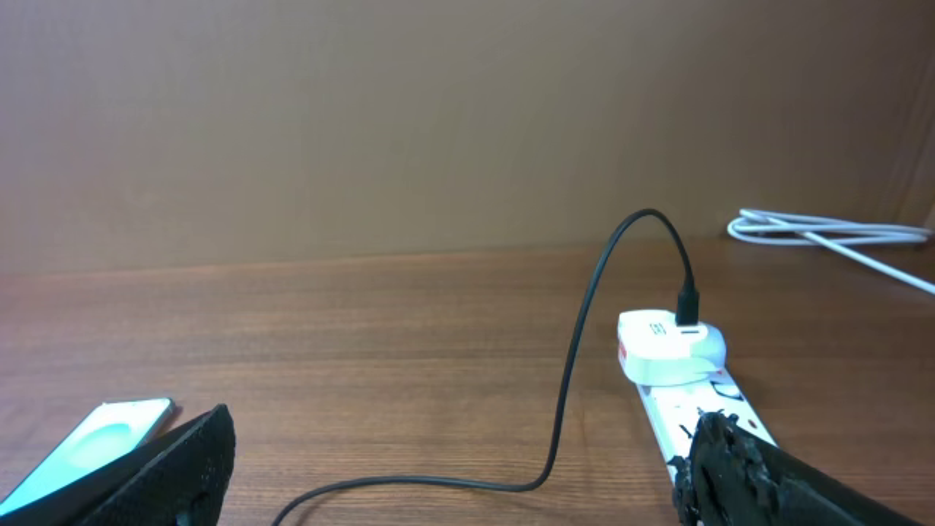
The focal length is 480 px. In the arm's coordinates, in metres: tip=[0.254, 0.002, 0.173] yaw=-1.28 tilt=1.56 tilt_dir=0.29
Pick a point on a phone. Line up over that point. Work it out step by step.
Phone: at (121, 424)
Going straight down, the gripper lands: below the picture
Offset right in the picture ≈ -0.277 m
Offset up in the picture ≈ 0.201 m
Picture right, in the arm's axes = (cos(yaw), sin(yaw)) = (cos(-1.28), sin(-1.28)) = (0.287, -0.958)
Picture up, in the arm's axes = (-sin(yaw), cos(yaw)) = (0.958, 0.287)
Move = offset right × picture right + offset up × picture up = -0.277 × (0.287, -0.958) + 0.201 × (0.958, 0.287) = (0.113, 0.323) m
Goal = tip + move = (0.254, 0.002) + (0.113, 0.323) = (0.367, 0.325) m
Length of the move = √(0.113² + 0.323²) = 0.342 m
Lined up already (within 0.02 m)? 0.342 ≥ 0.02, so no
